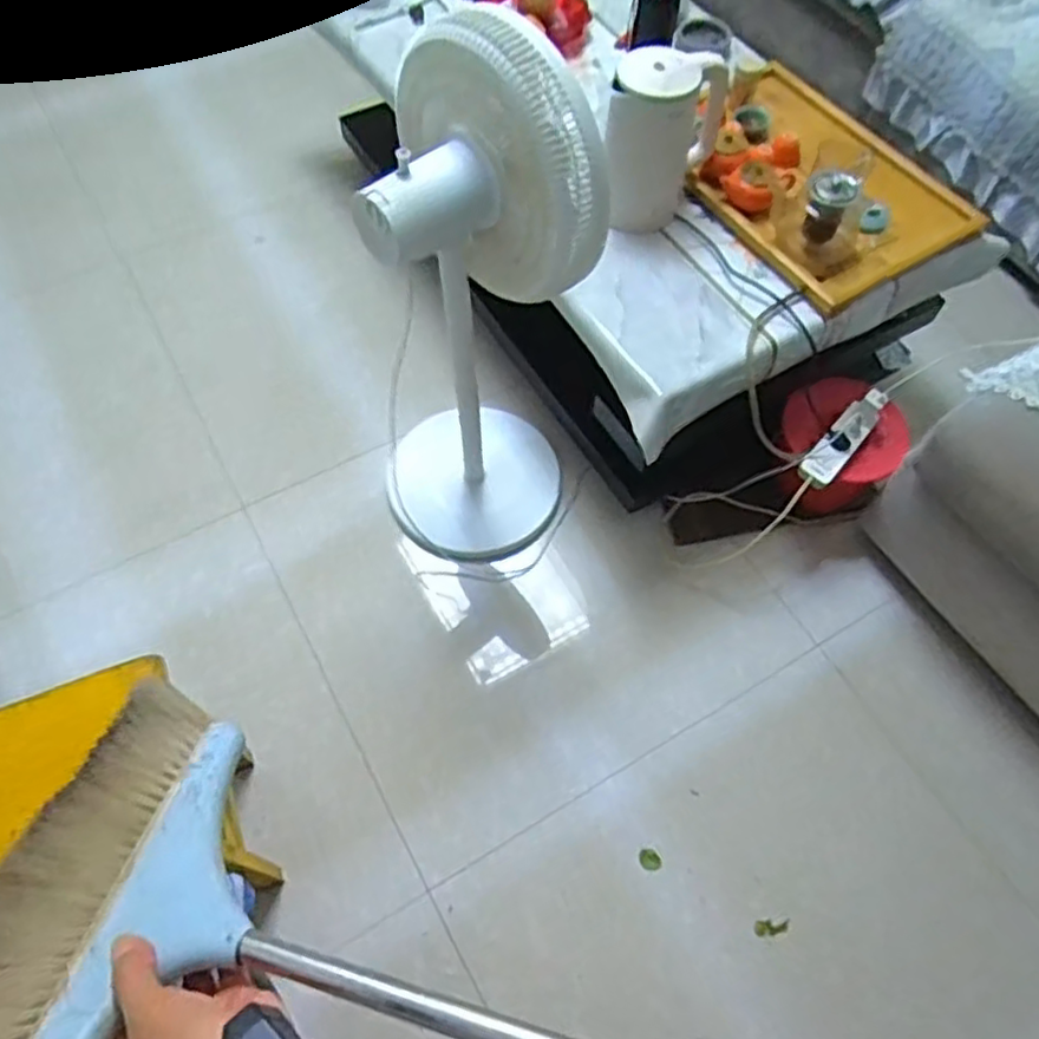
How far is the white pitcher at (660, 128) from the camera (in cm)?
126.3
